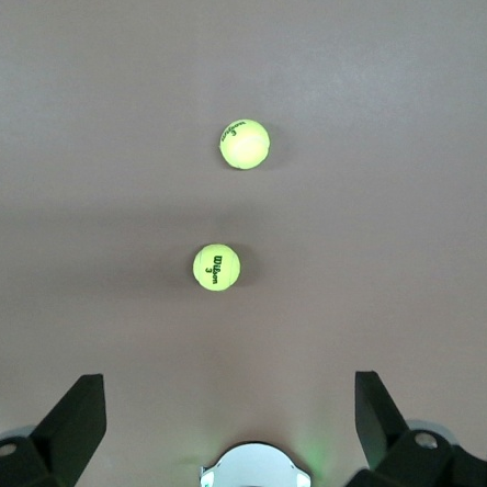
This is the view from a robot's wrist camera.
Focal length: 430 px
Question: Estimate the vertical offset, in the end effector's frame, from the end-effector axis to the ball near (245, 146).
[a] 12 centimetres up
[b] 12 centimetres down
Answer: [a] 12 centimetres up

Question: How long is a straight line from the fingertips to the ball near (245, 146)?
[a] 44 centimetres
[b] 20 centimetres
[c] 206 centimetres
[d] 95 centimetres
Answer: [a] 44 centimetres

